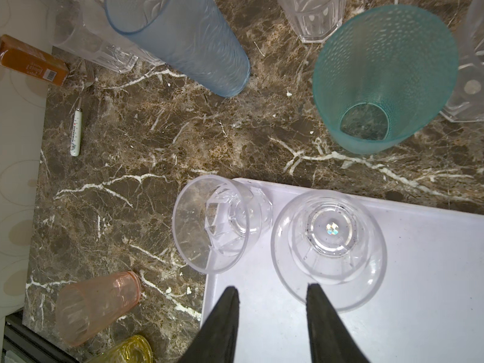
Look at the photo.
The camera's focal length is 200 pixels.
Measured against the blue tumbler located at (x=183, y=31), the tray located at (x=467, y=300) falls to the right in the image.
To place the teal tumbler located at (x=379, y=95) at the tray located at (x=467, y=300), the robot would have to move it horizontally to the right in the image.
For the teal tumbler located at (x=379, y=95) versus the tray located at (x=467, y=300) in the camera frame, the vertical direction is up.
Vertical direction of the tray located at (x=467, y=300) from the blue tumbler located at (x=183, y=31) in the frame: down
